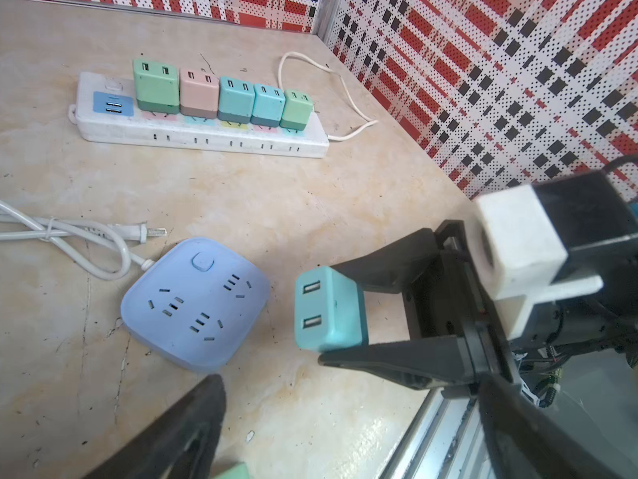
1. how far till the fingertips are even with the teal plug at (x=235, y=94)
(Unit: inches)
12.3
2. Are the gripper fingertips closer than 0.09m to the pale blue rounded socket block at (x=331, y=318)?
yes
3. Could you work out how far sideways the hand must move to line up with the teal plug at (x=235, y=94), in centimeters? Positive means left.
14.3
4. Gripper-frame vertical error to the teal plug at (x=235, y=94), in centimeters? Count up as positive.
8.5
